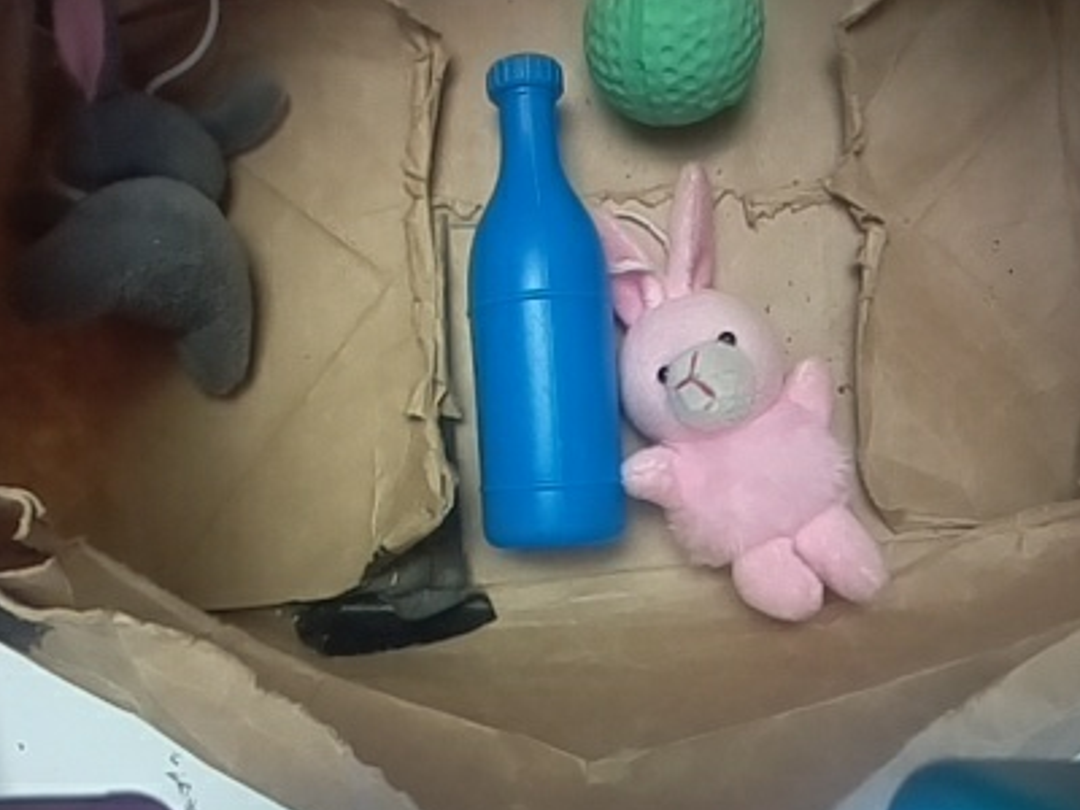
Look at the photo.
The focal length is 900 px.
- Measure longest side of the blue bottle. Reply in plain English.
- The length of the blue bottle is about 11.6 cm.
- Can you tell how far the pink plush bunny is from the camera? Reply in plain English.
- The camera is separated from the pink plush bunny by 20.2 cm.
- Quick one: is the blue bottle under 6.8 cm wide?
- yes
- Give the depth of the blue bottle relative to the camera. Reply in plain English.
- The z-distance from the camera to the blue bottle is 20.2 cm.
